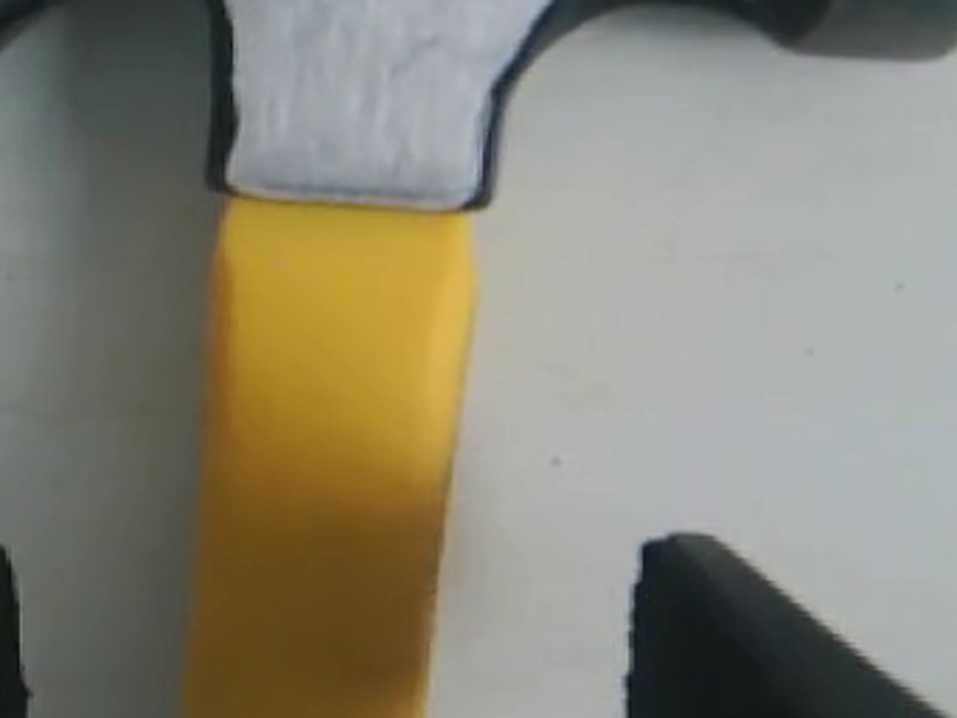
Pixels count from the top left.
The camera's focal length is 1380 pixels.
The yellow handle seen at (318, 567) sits 0.7 centimetres from the gripper's fingertips.
